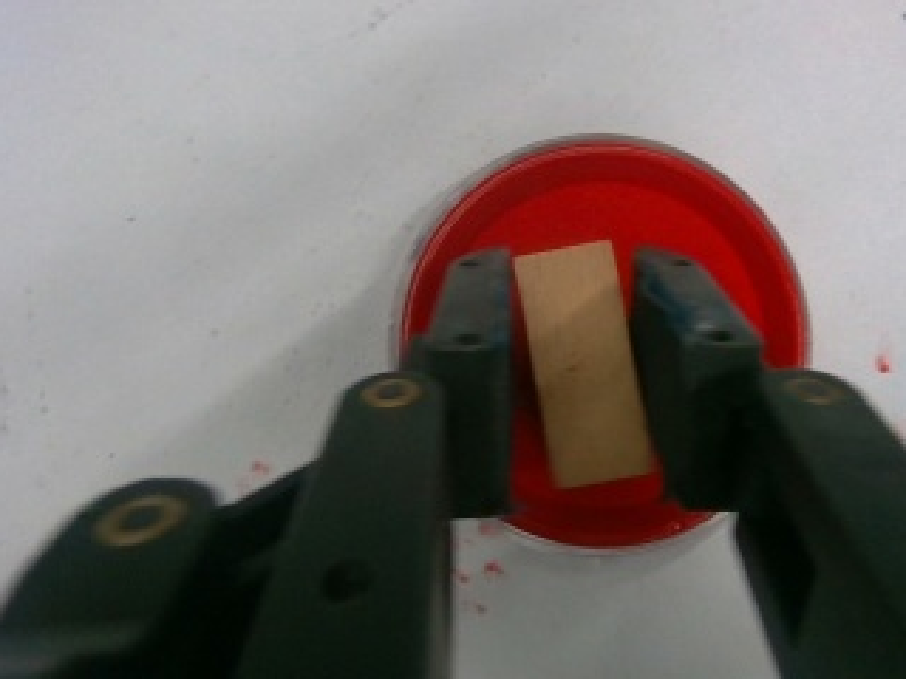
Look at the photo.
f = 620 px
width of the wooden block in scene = 0.6 in
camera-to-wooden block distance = 4.0 in
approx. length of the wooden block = 1.5 in
